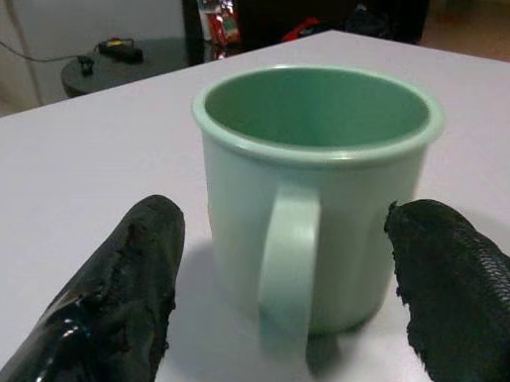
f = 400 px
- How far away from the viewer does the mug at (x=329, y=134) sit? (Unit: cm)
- Its depth is about 18.9 cm.
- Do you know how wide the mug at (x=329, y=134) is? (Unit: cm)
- 7.2 cm, roughly.
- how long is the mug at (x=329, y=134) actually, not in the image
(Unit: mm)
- Looks like 110 mm.
